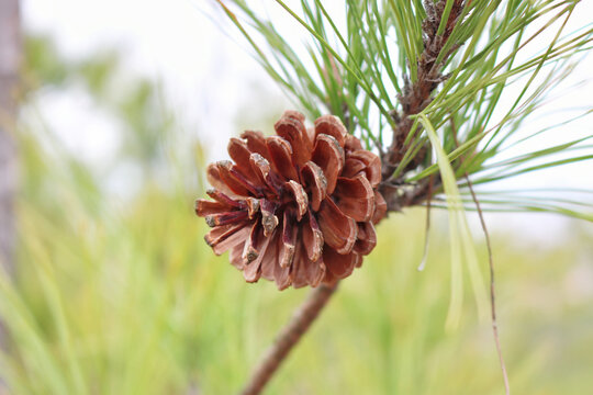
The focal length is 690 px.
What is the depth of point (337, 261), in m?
0.237
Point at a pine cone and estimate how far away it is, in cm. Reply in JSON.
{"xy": [294, 203], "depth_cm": 24.0}
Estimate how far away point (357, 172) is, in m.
0.233
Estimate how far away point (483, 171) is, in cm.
26.3
